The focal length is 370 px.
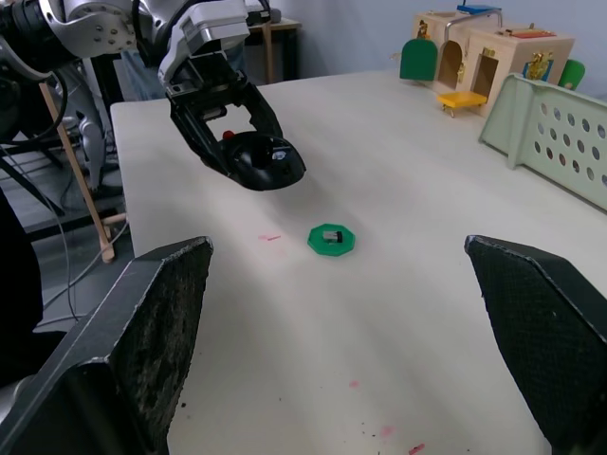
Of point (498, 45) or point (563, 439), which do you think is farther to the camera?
point (498, 45)

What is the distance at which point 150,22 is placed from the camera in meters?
0.322

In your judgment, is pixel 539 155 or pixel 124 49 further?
pixel 539 155

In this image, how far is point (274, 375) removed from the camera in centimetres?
25.6

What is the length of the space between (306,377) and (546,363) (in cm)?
20.6

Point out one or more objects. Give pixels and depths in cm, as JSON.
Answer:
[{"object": "green octagonal disc", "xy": [332, 238], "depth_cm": 36.7}]

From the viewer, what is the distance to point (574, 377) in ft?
0.206

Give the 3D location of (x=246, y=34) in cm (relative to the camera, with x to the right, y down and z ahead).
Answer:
(-4.6, -15.5, 29.8)

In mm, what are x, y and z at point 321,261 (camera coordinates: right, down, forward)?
(18, 36, 350)

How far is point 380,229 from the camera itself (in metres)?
0.387

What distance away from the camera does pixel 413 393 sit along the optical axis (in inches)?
9.64

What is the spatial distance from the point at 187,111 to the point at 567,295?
322 mm

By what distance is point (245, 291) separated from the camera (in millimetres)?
320

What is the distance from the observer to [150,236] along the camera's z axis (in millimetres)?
384

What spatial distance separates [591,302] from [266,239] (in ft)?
1.072

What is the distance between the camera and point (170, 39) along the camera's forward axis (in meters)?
0.311

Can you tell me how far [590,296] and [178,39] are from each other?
1.060 feet

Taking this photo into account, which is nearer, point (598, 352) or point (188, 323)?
point (598, 352)
